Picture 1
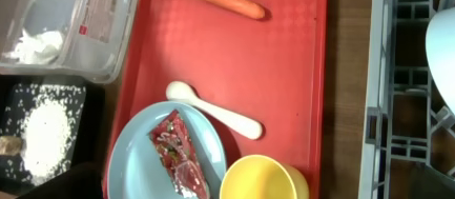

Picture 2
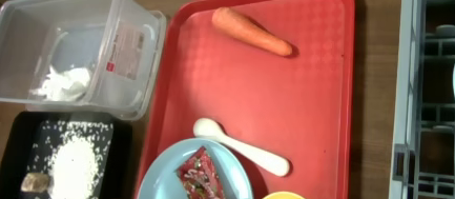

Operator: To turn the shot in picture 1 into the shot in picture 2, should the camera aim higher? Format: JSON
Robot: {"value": "yes"}
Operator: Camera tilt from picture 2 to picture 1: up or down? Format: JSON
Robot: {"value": "down"}
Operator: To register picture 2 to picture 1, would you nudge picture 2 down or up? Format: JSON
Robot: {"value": "up"}
